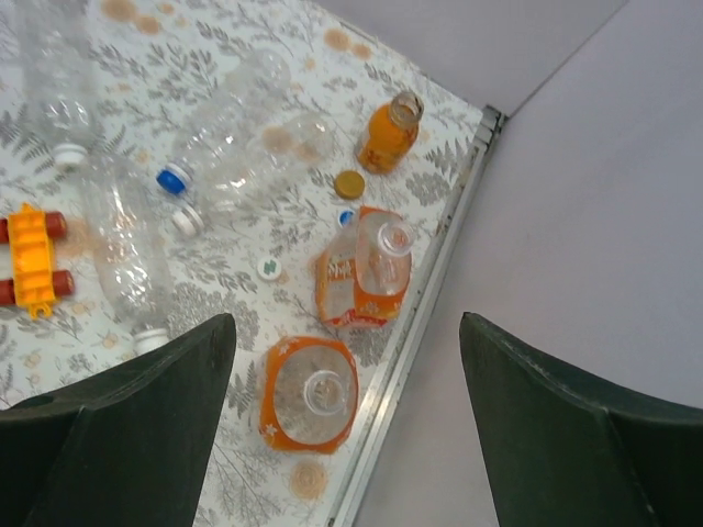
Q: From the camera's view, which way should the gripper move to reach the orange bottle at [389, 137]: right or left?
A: right
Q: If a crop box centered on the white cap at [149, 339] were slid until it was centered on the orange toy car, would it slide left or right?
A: left
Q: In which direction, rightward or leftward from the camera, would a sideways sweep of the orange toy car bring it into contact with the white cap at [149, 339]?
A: rightward
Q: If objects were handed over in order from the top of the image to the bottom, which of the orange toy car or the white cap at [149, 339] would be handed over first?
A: the orange toy car
